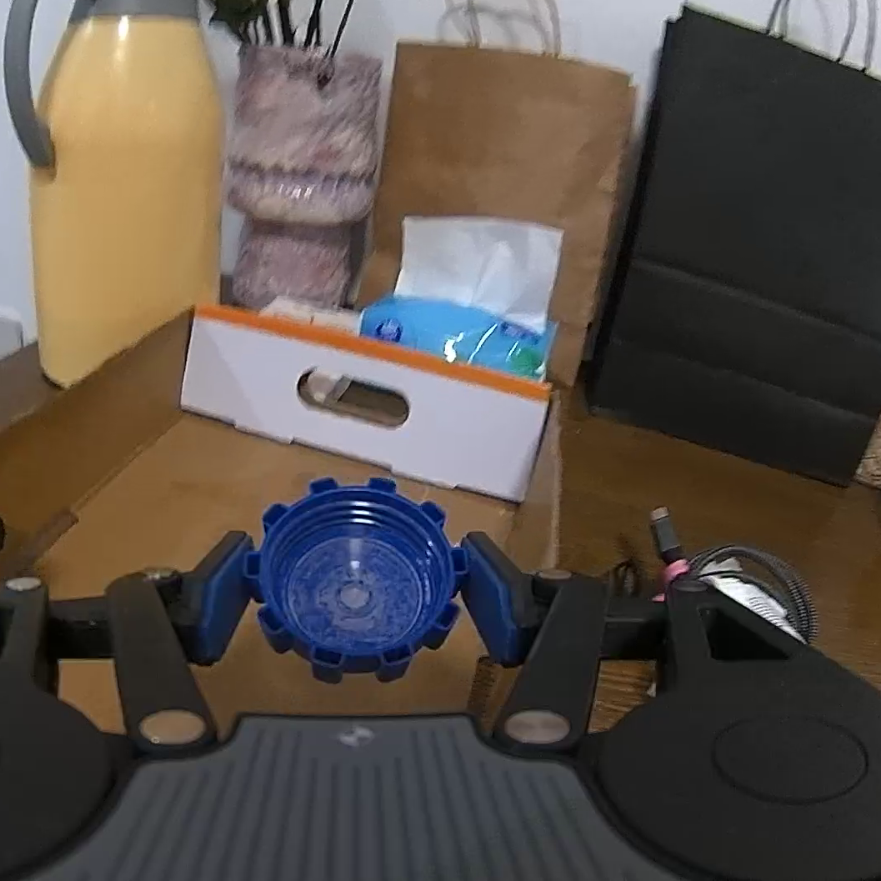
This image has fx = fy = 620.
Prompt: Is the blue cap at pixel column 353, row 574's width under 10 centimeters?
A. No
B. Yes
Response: B

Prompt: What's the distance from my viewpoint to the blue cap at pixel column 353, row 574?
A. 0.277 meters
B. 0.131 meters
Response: B

